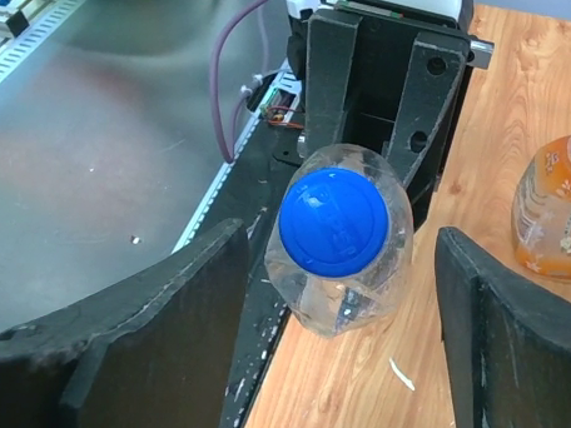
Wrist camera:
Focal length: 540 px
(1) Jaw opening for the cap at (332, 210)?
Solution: roughly 2.9cm
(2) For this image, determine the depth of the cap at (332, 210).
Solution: 14.0cm from the camera.
